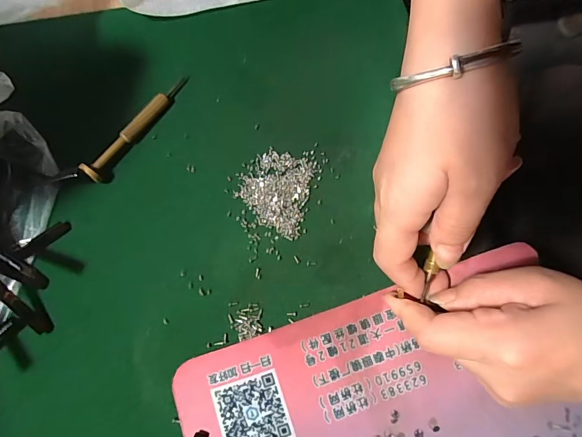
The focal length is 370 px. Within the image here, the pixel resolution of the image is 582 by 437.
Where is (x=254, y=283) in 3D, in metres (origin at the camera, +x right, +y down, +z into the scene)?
(-0.023, 0.041, 0.231)

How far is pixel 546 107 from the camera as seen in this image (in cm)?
33.2

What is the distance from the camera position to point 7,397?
21.5 cm

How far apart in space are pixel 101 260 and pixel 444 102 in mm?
215

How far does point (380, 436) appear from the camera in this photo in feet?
0.684

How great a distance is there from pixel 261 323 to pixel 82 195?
14.5 cm

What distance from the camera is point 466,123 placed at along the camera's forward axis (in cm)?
14.7

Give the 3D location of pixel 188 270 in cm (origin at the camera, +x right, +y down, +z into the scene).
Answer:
(-6.5, 3.3, 23.3)

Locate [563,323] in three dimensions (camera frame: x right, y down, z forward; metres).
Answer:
(0.123, 0.048, 0.166)

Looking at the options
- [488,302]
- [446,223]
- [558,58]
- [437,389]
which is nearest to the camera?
[446,223]

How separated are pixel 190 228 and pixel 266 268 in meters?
0.056

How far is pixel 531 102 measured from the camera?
0.340 m

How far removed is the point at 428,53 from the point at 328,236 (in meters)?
0.123

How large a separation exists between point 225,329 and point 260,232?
0.210 ft

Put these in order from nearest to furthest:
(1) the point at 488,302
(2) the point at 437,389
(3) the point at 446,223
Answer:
1. (3) the point at 446,223
2. (1) the point at 488,302
3. (2) the point at 437,389

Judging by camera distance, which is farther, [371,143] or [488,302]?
[371,143]

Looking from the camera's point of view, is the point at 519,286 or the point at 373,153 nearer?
the point at 519,286

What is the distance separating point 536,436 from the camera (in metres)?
0.207

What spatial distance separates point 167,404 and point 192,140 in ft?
0.547

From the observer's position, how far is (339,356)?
8.65 inches

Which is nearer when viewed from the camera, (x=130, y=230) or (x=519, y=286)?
(x=519, y=286)

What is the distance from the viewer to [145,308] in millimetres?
227

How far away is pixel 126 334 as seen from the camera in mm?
224
